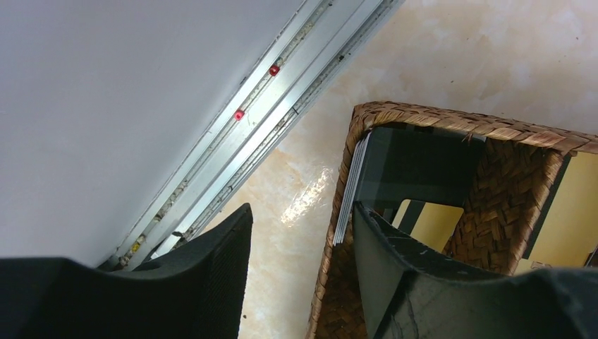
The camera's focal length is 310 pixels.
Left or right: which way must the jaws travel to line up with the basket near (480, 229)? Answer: right
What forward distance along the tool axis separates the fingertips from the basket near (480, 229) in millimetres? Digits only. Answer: 16
